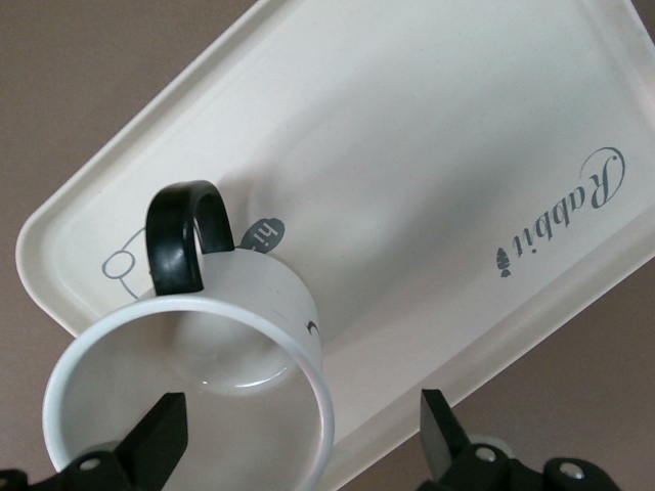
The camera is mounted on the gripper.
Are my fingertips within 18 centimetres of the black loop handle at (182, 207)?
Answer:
Yes
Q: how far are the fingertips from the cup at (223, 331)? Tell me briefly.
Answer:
Approximately 6.8 centimetres.
